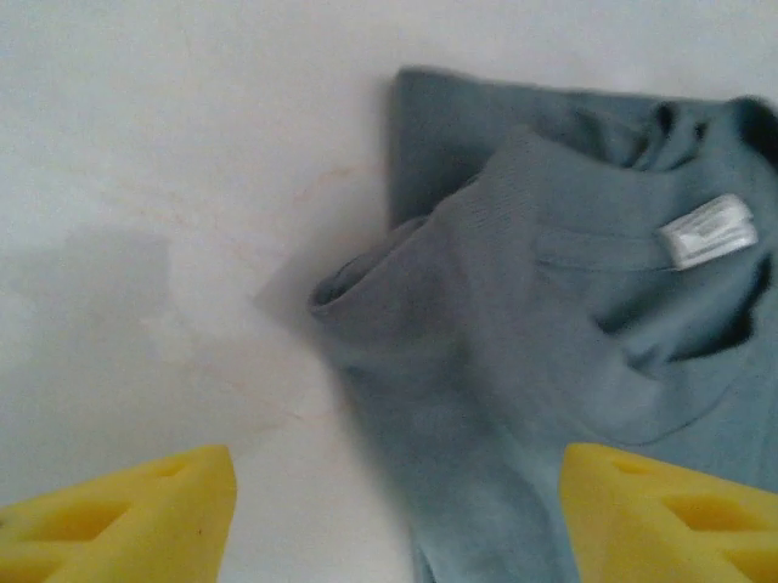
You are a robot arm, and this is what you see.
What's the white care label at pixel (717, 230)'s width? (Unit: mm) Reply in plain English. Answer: Width-wise, the white care label at pixel (717, 230) comes in at 17 mm.
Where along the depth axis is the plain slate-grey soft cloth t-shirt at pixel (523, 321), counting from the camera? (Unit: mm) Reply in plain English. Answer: Relative to the camera, the plain slate-grey soft cloth t-shirt at pixel (523, 321) sits at a depth of 126 mm.
